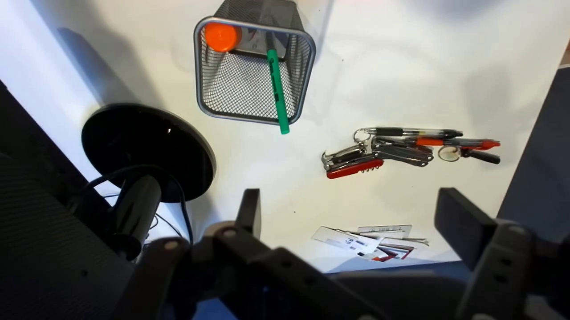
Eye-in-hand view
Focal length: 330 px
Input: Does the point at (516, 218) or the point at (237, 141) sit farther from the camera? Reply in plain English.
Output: Probably the point at (516, 218).
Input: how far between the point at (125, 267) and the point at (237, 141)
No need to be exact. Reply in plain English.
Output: Roughly 22 cm in a straight line.
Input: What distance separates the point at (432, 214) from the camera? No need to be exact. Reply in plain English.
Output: It's roughly 61 cm from the lens.
